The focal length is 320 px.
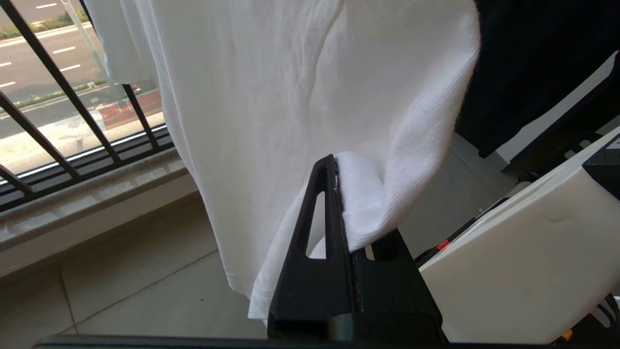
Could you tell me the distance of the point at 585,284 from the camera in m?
0.223

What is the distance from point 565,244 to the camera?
0.722 ft

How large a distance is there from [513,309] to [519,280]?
0.036 metres

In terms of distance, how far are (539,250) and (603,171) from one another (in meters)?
0.071

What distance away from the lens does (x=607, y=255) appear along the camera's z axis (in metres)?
0.206

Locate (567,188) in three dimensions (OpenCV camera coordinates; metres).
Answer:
(0.173, 0.007, 0.208)

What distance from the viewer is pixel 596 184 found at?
20.3cm

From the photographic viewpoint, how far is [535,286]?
0.251 m

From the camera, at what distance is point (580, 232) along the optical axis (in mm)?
211

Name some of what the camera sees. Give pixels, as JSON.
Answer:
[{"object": "window guard", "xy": [79, 107]}, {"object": "garment", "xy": [290, 97]}, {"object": "tiled floor", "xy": [121, 286]}]

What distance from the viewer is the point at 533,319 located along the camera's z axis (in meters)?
0.266

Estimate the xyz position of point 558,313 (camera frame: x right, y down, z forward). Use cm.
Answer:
(19.9, 10.8, 24.8)

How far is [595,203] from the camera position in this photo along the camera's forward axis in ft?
0.663
